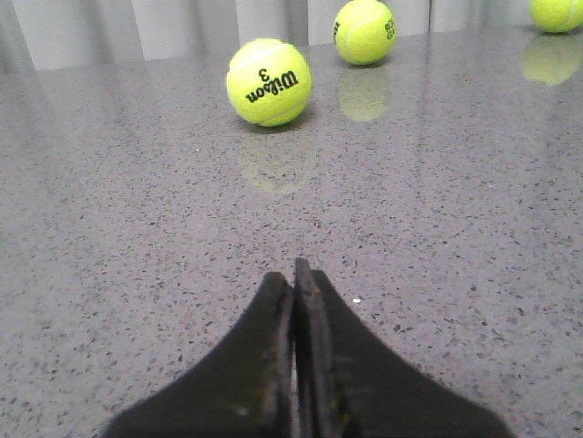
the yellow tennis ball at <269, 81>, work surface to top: 6 cm
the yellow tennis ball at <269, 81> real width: 7 cm
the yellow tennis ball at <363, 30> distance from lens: 46 cm
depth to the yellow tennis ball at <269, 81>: 33 cm
